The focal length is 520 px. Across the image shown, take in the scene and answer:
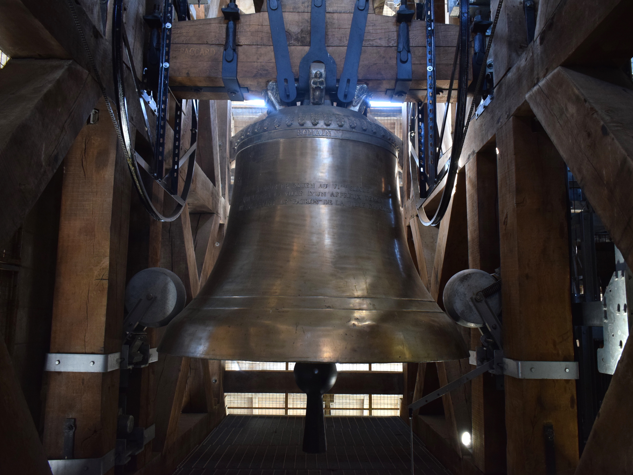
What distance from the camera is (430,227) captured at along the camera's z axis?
549 cm

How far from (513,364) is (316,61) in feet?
6.24

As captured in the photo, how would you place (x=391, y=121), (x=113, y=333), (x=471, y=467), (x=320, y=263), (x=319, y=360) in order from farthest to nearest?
(x=391, y=121)
(x=471, y=467)
(x=113, y=333)
(x=320, y=263)
(x=319, y=360)

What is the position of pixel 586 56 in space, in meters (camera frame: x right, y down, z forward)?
(1.08, -0.72, 2.04)

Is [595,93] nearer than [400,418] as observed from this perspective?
Yes

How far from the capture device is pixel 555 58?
2195 mm

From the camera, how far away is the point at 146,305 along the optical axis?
2.83 m

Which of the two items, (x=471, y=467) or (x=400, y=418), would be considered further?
(x=400, y=418)

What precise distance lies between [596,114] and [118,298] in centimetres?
237

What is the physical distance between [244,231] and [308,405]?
897mm

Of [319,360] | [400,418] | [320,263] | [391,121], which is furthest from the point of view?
[391,121]

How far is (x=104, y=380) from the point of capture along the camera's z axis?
258cm

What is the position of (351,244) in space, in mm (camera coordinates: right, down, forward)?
(157, 31, 2296)

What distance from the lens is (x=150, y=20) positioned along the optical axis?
3.20 m

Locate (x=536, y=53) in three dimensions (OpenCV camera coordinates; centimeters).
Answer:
(104, -87, 242)

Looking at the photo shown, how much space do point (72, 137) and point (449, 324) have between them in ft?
5.94

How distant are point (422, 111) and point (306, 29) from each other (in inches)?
36.5

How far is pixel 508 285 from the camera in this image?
2.68 m

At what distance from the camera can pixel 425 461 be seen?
400 cm

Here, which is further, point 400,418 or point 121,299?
point 400,418

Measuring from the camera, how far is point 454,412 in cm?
380

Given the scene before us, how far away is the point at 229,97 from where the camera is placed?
3360mm

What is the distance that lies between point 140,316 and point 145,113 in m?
1.19
